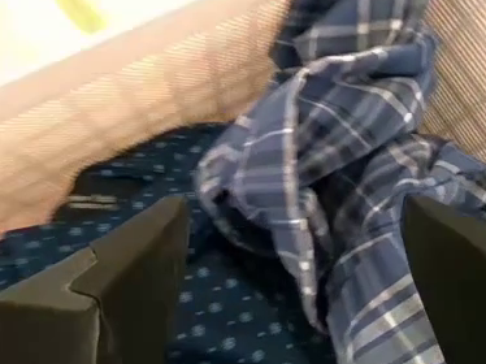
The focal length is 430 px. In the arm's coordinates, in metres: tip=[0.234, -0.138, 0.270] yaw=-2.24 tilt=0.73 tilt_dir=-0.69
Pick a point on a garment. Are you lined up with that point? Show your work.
Garment: pixel (244, 332)
Spot straight below the gripper: (268, 255)
Offset right in the picture: about -0.010 m
Offset up in the picture: about -0.032 m
Picture right, in the arm's axes = (cos(yaw), sin(yaw)) = (cos(-2.24), sin(-2.24)) = (-0.620, -0.784)
Picture up, in the arm's axes = (-sin(yaw), cos(yaw)) = (0.784, -0.620)
Move = offset right * picture right + offset up * picture up = -0.010 * (-0.620, -0.784) + (-0.032) * (0.784, -0.620) = (-0.019, 0.028) m
Target = tip + move = (0.234, -0.138) + (-0.019, 0.028) = (0.215, -0.110) m
Length of the move = sqrt((-0.019)^2 + 0.028^2) = 0.034 m
Lined up (within 0.02 m)? 0.034 >= 0.02, so no
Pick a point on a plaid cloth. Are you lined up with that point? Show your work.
Plaid cloth: pixel (312, 169)
Spot straight below the gripper: (268, 255)
Offset right in the picture: about 0.020 m
Offset up in the picture: about 0.039 m
Picture right, in the arm's axes = (cos(yaw), sin(yaw)) = (cos(-2.24), sin(-2.24)) = (-0.620, -0.784)
Picture up, in the arm's axes = (-sin(yaw), cos(yaw)) = (0.784, -0.620)
Move = offset right * picture right + offset up * picture up = 0.020 * (-0.620, -0.784) + 0.039 * (0.784, -0.620) = (0.018, -0.040) m
Target = tip + move = (0.234, -0.138) + (0.018, -0.040) = (0.252, -0.178) m
Length of the move = sqrt(0.018^2 + (-0.040)^2) = 0.044 m
Lined up (within 0.02 m)? 0.044 >= 0.02, so no
